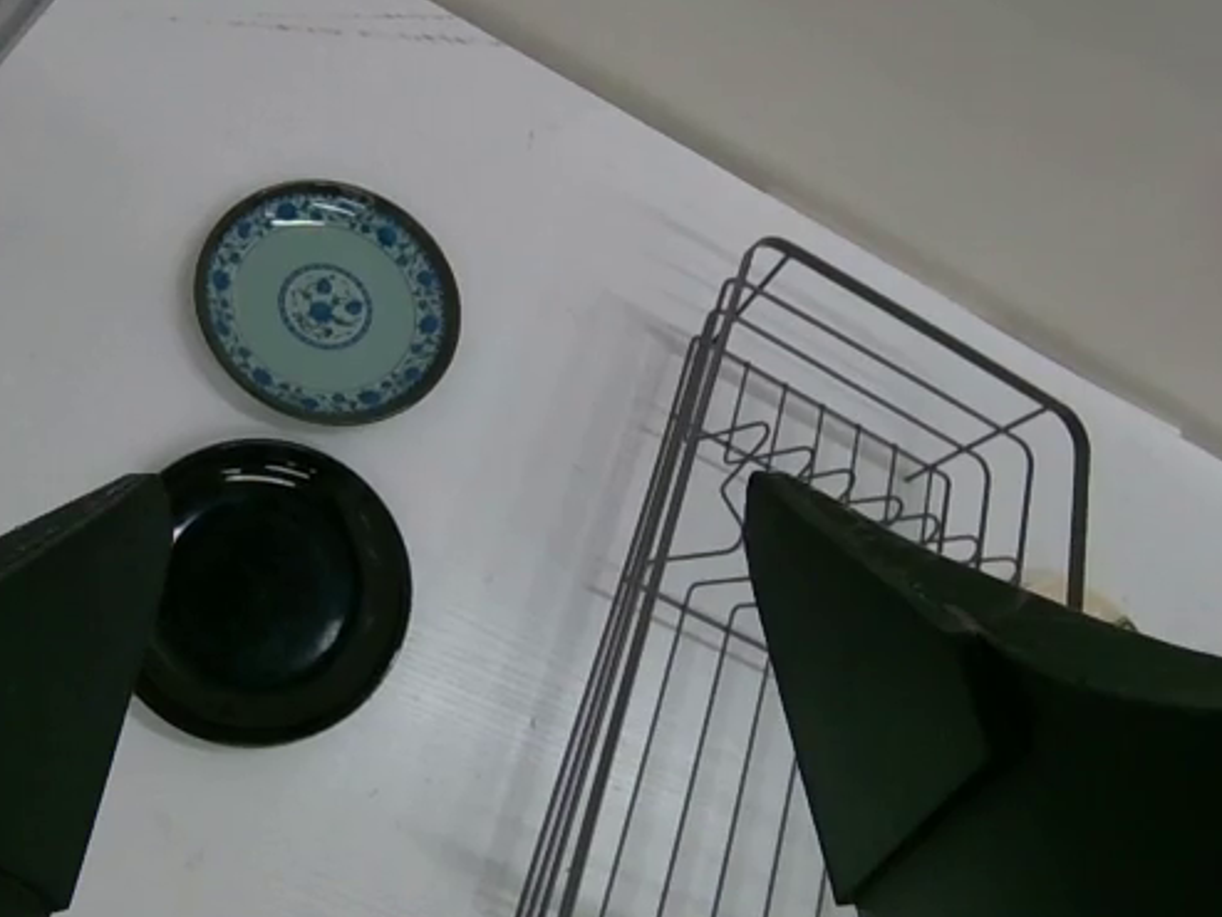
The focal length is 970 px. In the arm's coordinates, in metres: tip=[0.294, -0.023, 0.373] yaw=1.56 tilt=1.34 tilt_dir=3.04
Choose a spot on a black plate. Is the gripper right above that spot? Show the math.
Black plate: pixel (286, 603)
Spot straight below the gripper: (203, 720)
Error right in the picture ~ 0.034 m
Error up in the picture ~ 0.056 m
Picture right, in the arm's axes = (cos(yaw), sin(yaw)) = (cos(1.56), sin(1.56)) = (0.011, 1.000)
Picture up, in the arm's axes = (-sin(yaw), cos(yaw)) = (-1.000, 0.011)
Move = error right * picture right + error up * picture up = 0.034 * (0.011, 1.000) + 0.056 * (-1.000, 0.011) = (-0.056, 0.035) m
Goal = tip + move = (0.294, -0.023) + (-0.056, 0.035) = (0.238, 0.012) m
Length of the move = sqrt((-0.056)**2 + 0.035**2) = 0.066 m
Lined up (within 0.02 m)? 0.066 >= 0.02, so no
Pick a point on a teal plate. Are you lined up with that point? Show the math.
Teal plate: pixel (323, 288)
Spot straight below the gripper: (203, 720)
Error right in the picture ~ 0.040 m
Error up in the picture ~ 0.235 m
Picture right, in the arm's axes = (cos(yaw), sin(yaw)) = (cos(1.56), sin(1.56)) = (0.011, 1.000)
Picture up, in the arm's axes = (-sin(yaw), cos(yaw)) = (-1.000, 0.011)
Move = error right * picture right + error up * picture up = 0.040 * (0.011, 1.000) + 0.235 * (-1.000, 0.011) = (-0.235, 0.043) m
Goal = tip + move = (0.294, -0.023) + (-0.235, 0.043) = (0.059, 0.020) m
Length of the move = sqrt((-0.235)**2 + 0.043**2) = 0.239 m
Lined up (within 0.02 m)? 0.239 >= 0.02, so no
